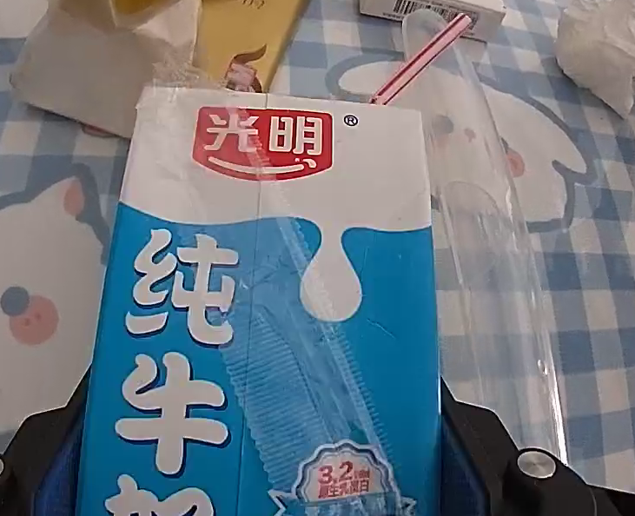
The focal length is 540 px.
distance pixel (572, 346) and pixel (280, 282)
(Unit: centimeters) About 12.3 centimeters, straight-line.
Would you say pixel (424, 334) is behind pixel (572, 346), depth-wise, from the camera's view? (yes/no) No.
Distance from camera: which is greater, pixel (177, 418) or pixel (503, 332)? My answer is pixel (503, 332).
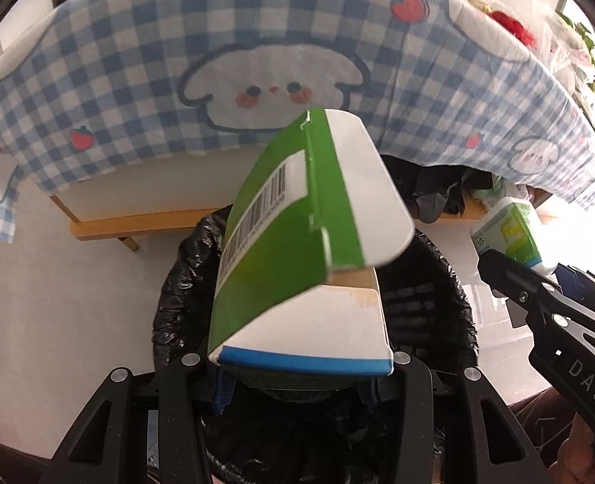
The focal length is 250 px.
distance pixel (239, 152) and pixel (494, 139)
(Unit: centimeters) About 27.5 centimeters, straight-line.
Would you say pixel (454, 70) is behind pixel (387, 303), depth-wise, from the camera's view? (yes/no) No.
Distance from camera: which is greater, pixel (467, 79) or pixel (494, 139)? My answer is pixel (494, 139).
